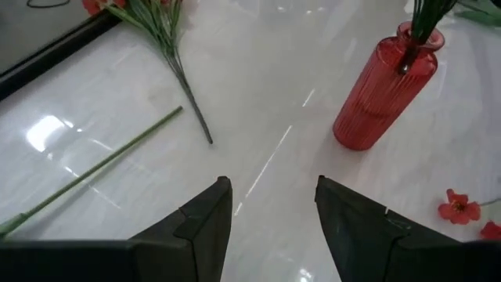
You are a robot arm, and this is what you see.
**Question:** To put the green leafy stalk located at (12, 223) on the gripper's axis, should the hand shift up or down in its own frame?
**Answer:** Down.

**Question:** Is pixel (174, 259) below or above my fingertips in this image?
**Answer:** Below.

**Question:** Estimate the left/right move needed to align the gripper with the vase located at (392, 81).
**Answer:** Right by 10.6 cm.

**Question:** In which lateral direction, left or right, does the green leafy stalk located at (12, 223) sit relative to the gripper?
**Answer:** Left.

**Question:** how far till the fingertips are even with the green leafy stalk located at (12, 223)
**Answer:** ~8.6 cm.

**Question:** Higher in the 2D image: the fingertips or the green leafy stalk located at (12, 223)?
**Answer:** The fingertips.

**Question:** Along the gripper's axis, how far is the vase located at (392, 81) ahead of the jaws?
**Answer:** ~11.9 cm.

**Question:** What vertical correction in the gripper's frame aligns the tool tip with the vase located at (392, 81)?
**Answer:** Up by 3.2 cm.

